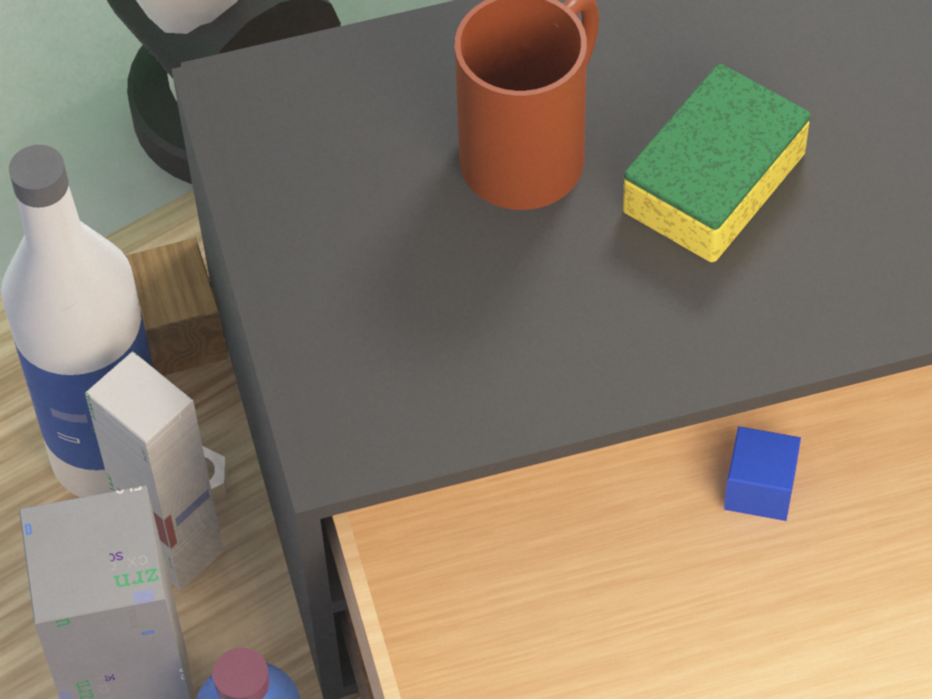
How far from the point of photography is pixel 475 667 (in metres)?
1.50

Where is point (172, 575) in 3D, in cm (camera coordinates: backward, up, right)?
(-166.3, -13.8, -17.9)

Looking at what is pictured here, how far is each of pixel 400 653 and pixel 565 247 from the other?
0.24 metres

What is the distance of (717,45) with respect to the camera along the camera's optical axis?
1.60 metres

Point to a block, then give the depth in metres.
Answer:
(177, 307), 1.719 metres

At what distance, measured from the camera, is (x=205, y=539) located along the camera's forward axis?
5.436 feet

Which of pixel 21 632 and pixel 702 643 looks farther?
pixel 21 632

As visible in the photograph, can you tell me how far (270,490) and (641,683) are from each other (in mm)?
280

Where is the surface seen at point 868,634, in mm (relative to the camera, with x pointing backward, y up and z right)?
(-1510, -158, 222)

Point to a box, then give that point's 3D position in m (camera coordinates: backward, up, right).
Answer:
(105, 598), at (-1.447, -0.132, -0.191)

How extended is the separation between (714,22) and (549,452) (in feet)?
1.01

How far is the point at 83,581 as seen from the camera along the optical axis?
4.766 ft

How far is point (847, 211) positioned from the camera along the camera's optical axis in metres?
1.53

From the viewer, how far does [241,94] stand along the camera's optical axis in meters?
1.59

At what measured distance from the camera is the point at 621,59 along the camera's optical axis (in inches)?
62.86

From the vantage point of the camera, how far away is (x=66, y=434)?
164.4 cm

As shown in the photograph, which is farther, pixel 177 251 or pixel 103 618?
pixel 177 251

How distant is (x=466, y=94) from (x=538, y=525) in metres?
0.25
